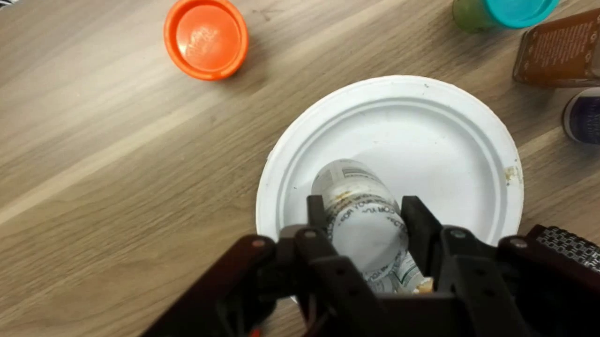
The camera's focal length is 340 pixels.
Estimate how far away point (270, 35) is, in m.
0.264
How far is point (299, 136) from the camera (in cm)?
26.0
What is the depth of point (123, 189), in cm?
27.9
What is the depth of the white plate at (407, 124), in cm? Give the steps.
Actual span ≈ 19.9 cm
Edges: (269, 156), (519, 161)
Span in pixels = √((519 − 269)² + (161 − 156)²) = 250 px
Depth = focal length × actual span / span in pixels = 340 × 19.9 / 250 = 27.1 cm
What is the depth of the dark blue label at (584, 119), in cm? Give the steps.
Actual span ≈ 3.6 cm
Edges: (584, 97), (584, 142)
Span in pixels = 142 − 97 = 45 px
Depth = focal length × actual span / span in pixels = 340 × 3.6 / 45 = 27.2 cm
